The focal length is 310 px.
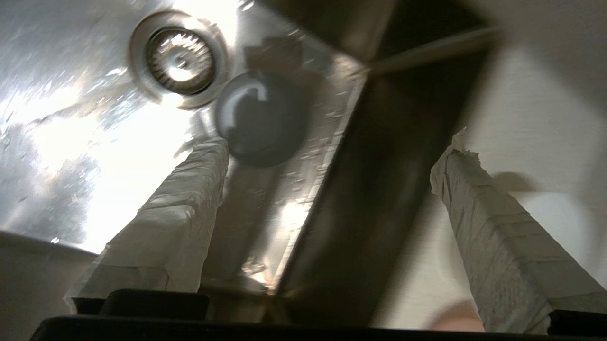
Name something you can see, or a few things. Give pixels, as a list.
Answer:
- bowl (258, 119)
- strainer (179, 59)

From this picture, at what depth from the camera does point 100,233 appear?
38.0 centimetres

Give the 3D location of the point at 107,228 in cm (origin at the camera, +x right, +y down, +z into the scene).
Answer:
(-24.8, 7.1, 38.3)

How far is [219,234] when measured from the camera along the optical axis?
0.429 meters

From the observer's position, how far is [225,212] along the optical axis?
0.429 metres

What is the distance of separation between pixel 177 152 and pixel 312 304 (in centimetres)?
26.1

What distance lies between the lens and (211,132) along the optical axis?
0.408m

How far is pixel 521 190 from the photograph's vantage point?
29.9 cm

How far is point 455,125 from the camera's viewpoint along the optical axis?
0.288 m

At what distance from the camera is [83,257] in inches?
14.71

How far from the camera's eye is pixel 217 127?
1.337 ft

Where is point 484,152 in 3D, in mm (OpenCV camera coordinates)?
(169, -18, 284)
